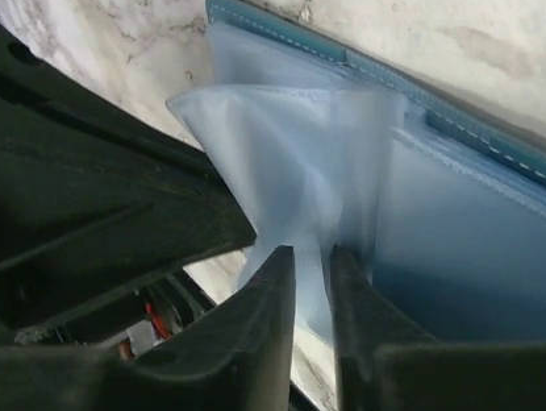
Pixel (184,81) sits 8 in from the camera.
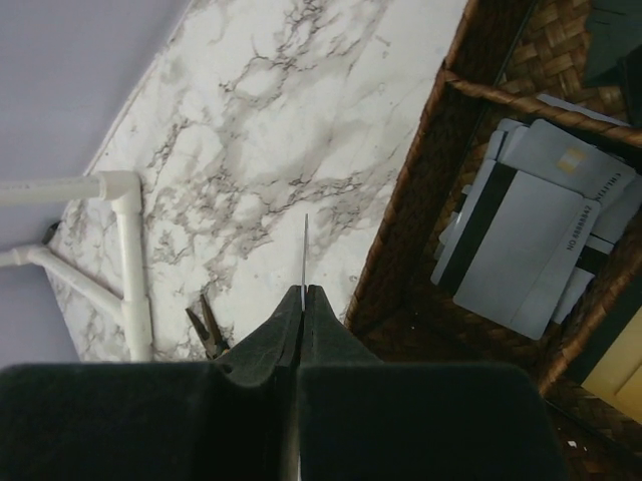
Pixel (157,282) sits 20 in from the camera.
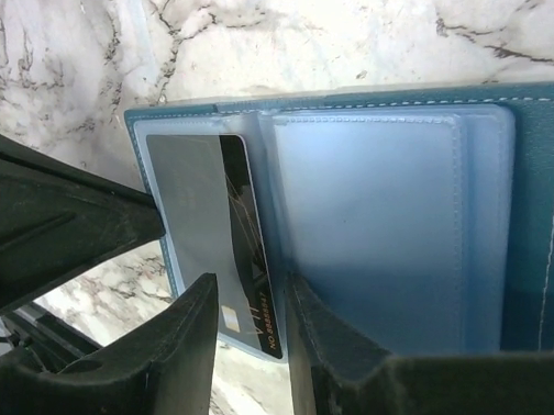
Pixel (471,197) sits 4 in from the camera.
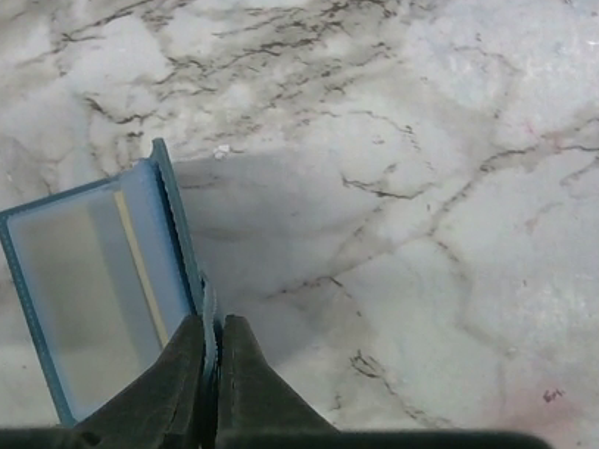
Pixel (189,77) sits 9 in from the camera.
